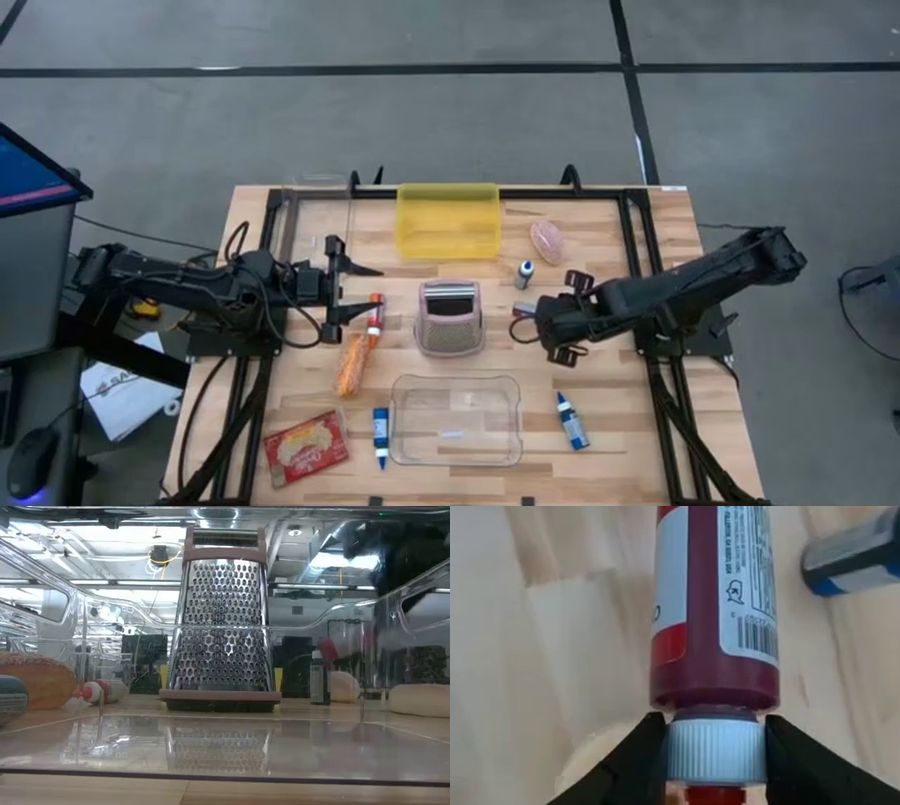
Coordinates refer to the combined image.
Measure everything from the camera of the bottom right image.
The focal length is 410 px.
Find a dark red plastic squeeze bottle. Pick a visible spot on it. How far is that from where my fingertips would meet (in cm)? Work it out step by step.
Where the fingertips would meet: pixel (715, 731), depth ≈ 10.9 cm
Dark red plastic squeeze bottle: pixel (712, 573), depth ≈ 10.3 cm
Ahead = object depth - fingertip depth = 10.3 - 10.9 = -0.6 cm
Right of the fingertips ≈ -0.1 cm
Down from the fingertips ≈ -4.1 cm
Distance = sqrt(ahead^2 + right^2 + down^2) = sqrt((-0.6)^2 + (-0.1)^2 + (-4.1)^2) = 4.1 cm
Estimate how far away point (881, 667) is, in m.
0.25
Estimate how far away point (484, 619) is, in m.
0.19
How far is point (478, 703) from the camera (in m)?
0.19
